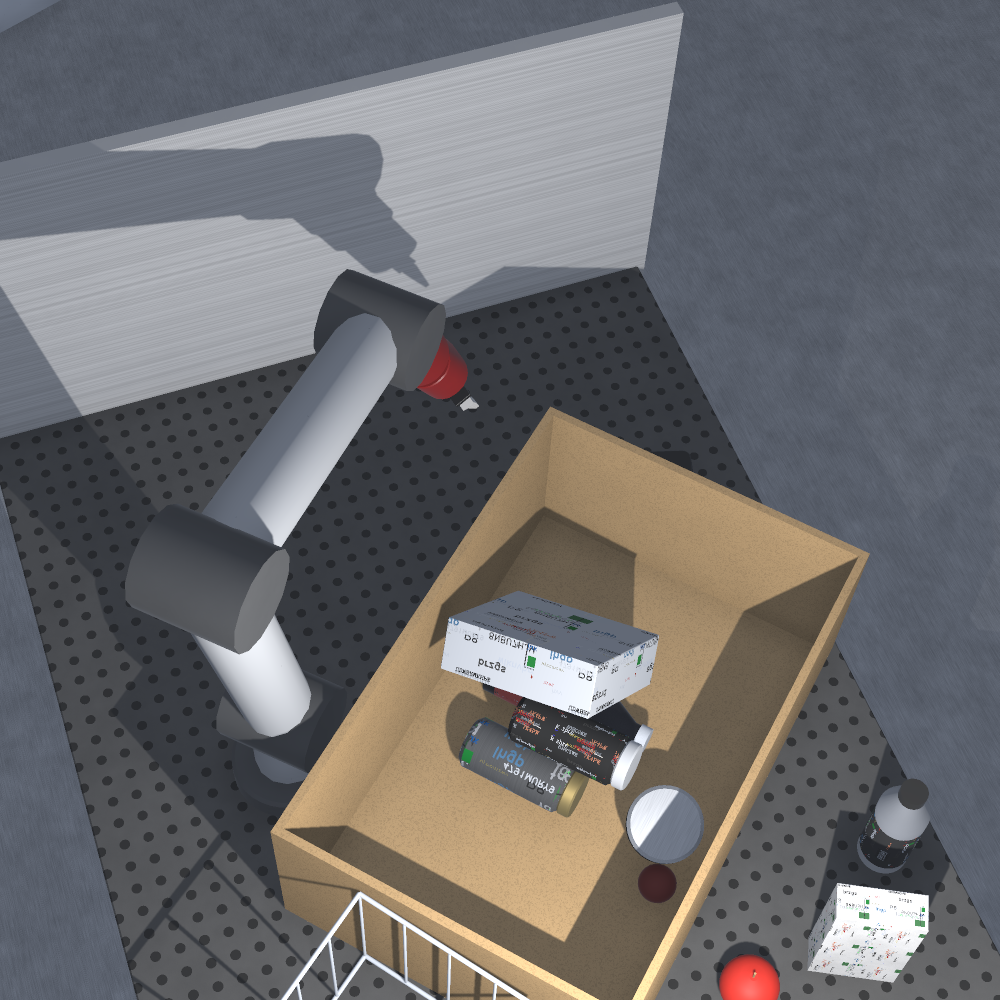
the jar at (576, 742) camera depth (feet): 6.5
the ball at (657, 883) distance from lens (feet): 6.5
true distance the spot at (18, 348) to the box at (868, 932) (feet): 3.9
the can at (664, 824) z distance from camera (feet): 6.5
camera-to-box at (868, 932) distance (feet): 6.1
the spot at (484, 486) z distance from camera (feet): 7.5
